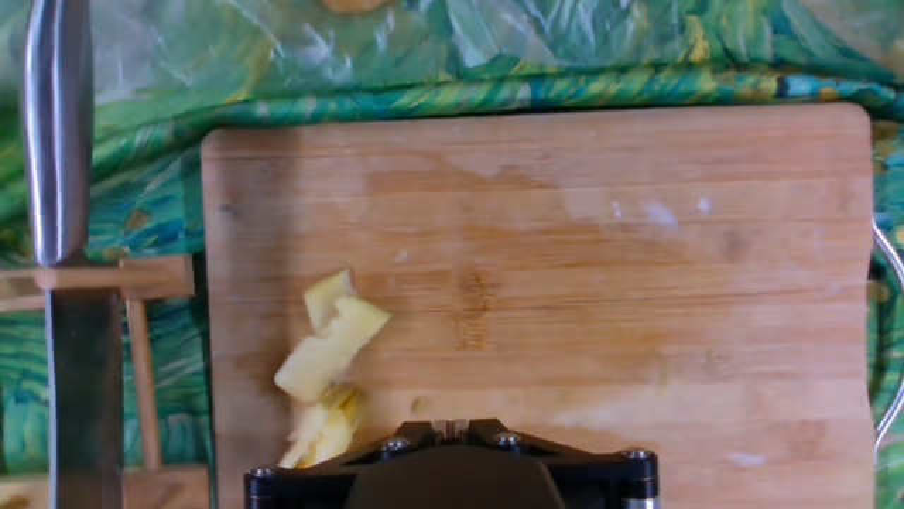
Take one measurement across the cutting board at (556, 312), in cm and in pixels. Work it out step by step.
Physical size ≈ 32.2 cm
Edges: (213, 320), (865, 305)
Apparent size = √((865 - 213)² + (320 - 305)²) = 652 px
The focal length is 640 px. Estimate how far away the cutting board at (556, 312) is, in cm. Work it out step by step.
Distance = focal length × physical size / apparent size = 640 × 32.2 / 652 = 31.6 cm
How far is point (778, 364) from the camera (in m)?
0.315
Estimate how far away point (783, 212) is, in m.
0.313
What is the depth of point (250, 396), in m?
0.320
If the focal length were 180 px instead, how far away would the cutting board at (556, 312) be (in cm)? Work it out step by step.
Distance = focal length × physical size / apparent size = 180 × 32.2 / 652 = 8.9 cm
